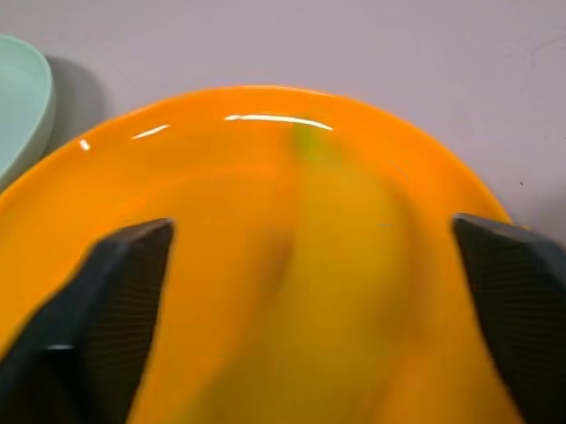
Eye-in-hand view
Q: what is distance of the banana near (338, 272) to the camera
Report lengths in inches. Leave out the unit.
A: 5.5
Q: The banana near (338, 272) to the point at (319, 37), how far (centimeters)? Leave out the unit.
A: 15.9
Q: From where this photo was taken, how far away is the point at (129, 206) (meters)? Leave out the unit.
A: 0.170
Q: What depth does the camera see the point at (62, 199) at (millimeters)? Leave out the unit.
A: 165
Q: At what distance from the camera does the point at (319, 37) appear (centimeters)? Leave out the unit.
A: 23.9
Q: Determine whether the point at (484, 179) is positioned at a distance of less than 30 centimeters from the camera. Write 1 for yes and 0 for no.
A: 1
